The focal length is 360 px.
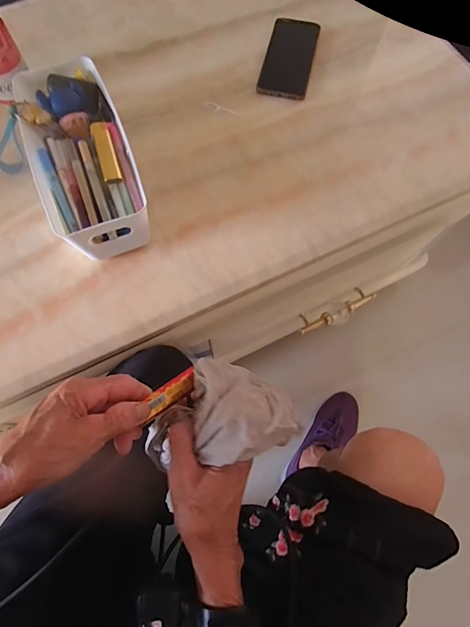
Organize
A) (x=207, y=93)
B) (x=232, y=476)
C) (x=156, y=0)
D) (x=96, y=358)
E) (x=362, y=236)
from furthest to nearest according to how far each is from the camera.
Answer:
(x=156, y=0) → (x=207, y=93) → (x=362, y=236) → (x=96, y=358) → (x=232, y=476)

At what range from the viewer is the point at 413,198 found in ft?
1.606

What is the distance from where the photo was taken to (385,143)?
1.720 ft

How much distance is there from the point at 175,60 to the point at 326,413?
0.722 meters

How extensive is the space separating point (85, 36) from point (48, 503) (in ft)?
2.251

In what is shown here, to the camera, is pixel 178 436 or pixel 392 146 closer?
pixel 178 436

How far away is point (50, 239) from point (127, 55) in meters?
0.353

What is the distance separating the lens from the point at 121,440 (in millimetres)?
301

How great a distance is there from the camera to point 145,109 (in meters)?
0.546

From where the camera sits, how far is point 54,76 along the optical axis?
1.502 feet

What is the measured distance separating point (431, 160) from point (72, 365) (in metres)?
0.548

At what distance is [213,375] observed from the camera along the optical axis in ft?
1.004

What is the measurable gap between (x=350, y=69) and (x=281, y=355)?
56.3 cm

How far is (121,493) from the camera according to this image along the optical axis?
351 millimetres

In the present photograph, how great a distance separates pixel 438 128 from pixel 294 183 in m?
0.233

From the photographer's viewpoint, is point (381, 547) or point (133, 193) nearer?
point (381, 547)

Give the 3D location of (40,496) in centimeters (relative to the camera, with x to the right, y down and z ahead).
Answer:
(-18.2, 17.1, 33.9)

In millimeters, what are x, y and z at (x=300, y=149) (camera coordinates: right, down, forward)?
(95, -238, 525)

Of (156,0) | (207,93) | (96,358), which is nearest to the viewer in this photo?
(96,358)

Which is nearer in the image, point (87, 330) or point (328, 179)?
point (87, 330)

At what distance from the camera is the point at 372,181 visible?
503 millimetres

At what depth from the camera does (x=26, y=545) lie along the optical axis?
31.9 cm

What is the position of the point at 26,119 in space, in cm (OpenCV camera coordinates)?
(-24.7, -22.9, 42.8)
